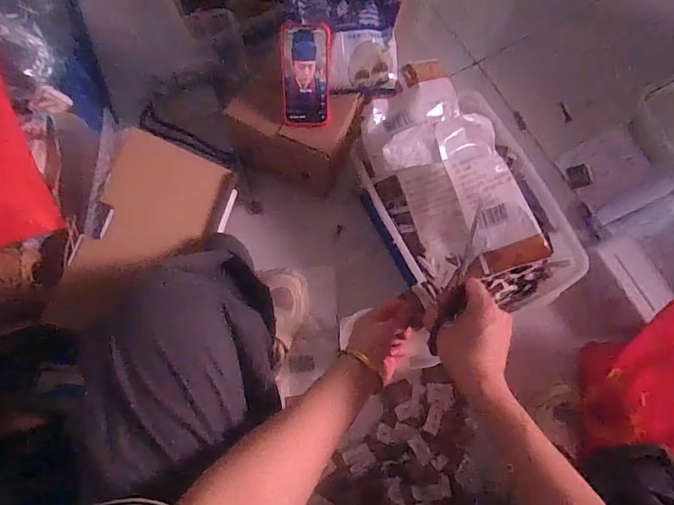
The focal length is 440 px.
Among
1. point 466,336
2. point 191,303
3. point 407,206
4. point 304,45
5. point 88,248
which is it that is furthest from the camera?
point 407,206

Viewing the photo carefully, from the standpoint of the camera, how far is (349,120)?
78.5cm

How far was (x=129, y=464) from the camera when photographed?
35.3 cm

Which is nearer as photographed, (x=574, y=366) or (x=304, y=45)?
(x=304, y=45)

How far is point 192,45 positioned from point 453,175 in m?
0.58

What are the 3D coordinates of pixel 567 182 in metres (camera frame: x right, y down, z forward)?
(0.507, -0.155, 0.975)

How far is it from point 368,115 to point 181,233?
0.39 meters

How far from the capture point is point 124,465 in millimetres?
352

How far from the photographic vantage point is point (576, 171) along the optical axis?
97.5cm

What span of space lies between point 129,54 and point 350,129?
20.00 inches

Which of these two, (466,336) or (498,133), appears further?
(498,133)

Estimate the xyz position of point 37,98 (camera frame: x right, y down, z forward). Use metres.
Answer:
(-0.460, -0.237, 0.681)

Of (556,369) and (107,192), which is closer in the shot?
(107,192)

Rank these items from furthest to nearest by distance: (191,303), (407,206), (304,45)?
(407,206), (304,45), (191,303)

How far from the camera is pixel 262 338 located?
0.48m

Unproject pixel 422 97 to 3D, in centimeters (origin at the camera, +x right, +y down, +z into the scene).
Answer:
(15.6, -28.4, 81.0)

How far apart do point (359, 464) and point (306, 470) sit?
44.6 cm

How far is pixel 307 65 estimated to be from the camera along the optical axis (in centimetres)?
71.3

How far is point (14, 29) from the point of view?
2.126ft

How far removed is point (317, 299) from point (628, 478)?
545 millimetres

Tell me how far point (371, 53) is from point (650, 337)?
611mm

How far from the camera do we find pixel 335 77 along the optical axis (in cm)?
72.7

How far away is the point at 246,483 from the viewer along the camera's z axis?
1.133ft
